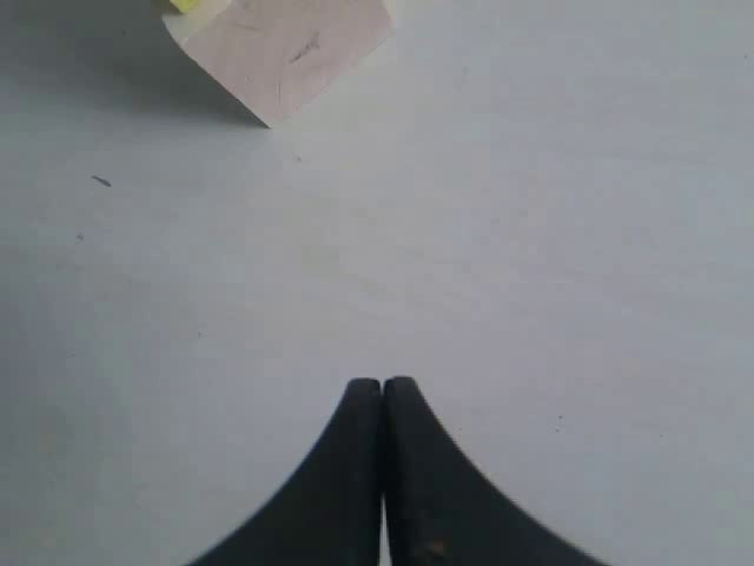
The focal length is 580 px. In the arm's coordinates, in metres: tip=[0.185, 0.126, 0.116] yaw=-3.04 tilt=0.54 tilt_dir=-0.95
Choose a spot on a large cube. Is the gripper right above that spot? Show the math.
Large cube: at (284, 48)
Spot straight below the gripper: (462, 373)
Offset right in the picture ≈ -0.072 m
Offset up in the picture ≈ 0.137 m
Picture right, in the arm's axes = (cos(yaw), sin(yaw)) = (cos(-3.04), sin(-3.04)) = (-0.995, -0.101)
Picture up, in the arm's axes = (-sin(yaw), cos(yaw)) = (0.101, -0.995)
Move = offset right × picture right + offset up × picture up = -0.072 × (-0.995, -0.101) + 0.137 × (0.101, -0.995) = (0.085, -0.129) m
New position = tip + move = (0.185, 0.126) + (0.085, -0.129) = (0.270, -0.003) m
Length of the move = √(0.085² + (-0.129)²) = 0.154 m
Lined up (within 0.02 m)? 0.154 ≥ 0.02, so no
